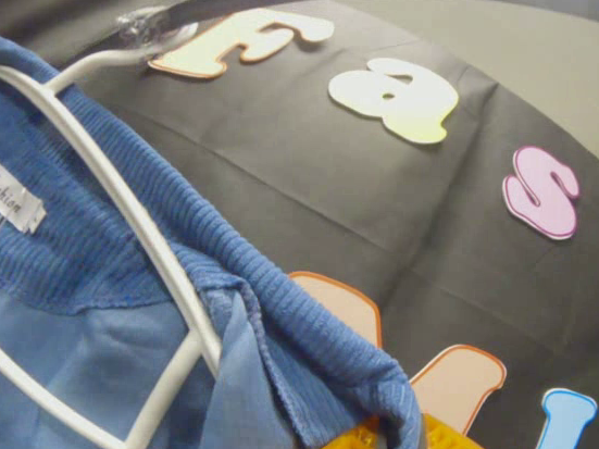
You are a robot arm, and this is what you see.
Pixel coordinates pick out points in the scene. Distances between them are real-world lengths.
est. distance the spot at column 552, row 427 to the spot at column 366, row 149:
59.3 cm
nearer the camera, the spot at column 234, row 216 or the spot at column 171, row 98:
the spot at column 234, row 216
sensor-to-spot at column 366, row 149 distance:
51.6 cm
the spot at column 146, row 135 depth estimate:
46.9 cm
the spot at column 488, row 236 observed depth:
48.6 cm
